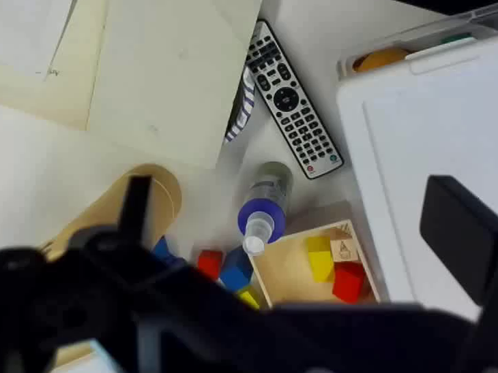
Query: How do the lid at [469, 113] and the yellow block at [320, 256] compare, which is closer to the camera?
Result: the lid
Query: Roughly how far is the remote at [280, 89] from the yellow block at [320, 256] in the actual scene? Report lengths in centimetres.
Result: about 21.2 cm
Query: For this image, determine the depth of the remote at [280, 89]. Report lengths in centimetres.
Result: about 59.6 cm
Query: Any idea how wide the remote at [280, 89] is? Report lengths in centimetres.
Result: about 4.6 cm
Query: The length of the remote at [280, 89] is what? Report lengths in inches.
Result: about 7.4 in
